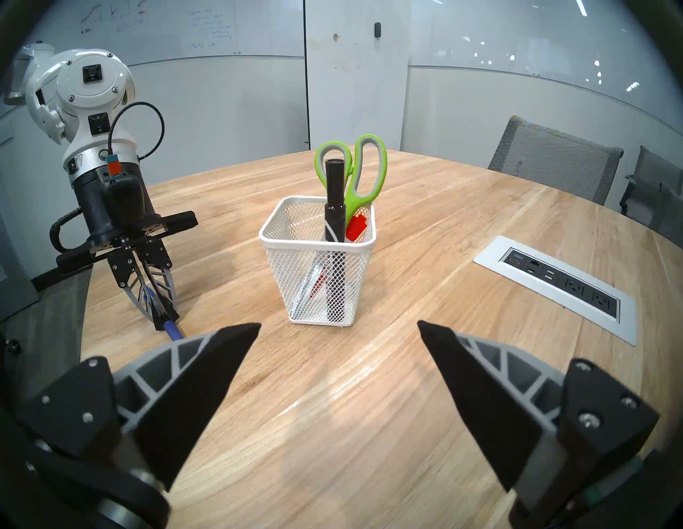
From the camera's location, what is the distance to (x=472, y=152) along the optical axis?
239.1cm

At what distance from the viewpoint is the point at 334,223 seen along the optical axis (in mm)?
214

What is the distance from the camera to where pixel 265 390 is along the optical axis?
0.212 meters

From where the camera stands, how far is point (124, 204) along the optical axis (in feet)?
0.618

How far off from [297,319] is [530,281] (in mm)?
316

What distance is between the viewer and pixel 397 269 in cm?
35.6

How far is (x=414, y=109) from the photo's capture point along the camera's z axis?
8.647 feet

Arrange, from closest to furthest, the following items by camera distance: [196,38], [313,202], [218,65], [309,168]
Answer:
1. [313,202]
2. [309,168]
3. [196,38]
4. [218,65]

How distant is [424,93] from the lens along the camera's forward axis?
8.174 ft

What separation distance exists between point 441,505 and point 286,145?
7.830 ft

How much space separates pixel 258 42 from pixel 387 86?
4.117 ft

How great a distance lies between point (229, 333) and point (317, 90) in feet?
7.459

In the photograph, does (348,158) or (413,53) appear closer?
(348,158)

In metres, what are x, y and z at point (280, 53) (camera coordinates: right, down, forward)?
(-0.438, -1.565, 1.808)

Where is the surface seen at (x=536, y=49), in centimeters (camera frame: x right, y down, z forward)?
(158.9, -166.6, 159.7)

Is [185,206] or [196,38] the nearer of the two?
[185,206]

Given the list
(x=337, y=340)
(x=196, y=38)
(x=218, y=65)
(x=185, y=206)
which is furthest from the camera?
(x=218, y=65)

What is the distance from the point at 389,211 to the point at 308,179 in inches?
10.77

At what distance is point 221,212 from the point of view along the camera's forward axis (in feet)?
1.674

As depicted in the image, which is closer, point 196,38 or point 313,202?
point 313,202

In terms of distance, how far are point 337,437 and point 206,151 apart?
6.830ft

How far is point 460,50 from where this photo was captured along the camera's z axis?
204.7 centimetres

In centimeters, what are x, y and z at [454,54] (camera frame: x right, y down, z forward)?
(108.2, -187.7, 209.8)
